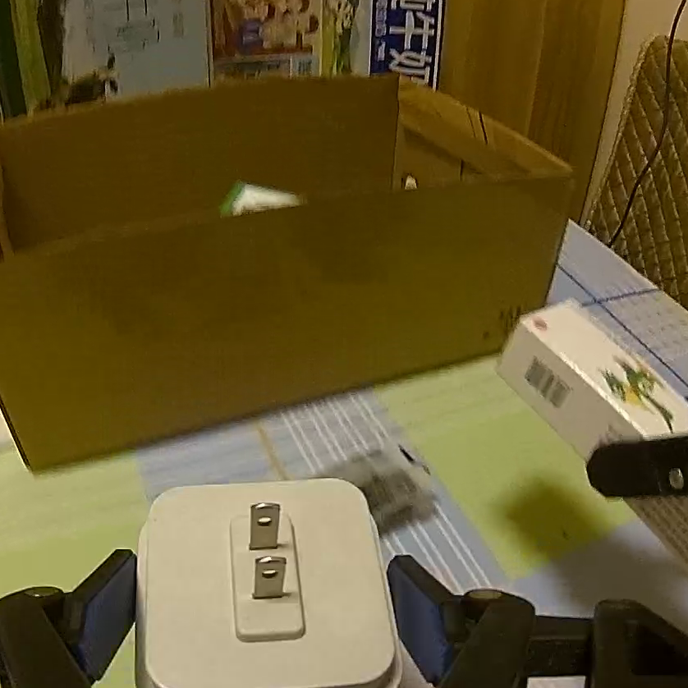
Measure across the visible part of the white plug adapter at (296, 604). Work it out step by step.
Physical size ≈ 5.6 cm
Endpoints: (137, 606), (390, 603)
Size in the image = √((390 - 137)² + (606 - 603)²) = 253 px
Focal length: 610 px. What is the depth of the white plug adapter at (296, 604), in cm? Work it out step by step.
Distance from the camera = focal length · physical size / size in the image = 610 · 5.6 / 253 = 13.5 cm
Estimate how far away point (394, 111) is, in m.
0.461
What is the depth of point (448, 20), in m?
0.683
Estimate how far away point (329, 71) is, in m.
0.601
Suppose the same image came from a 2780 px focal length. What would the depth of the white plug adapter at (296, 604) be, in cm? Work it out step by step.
Distance from the camera = focal length · physical size / size in the image = 2780 · 5.6 / 253 = 61.5 cm
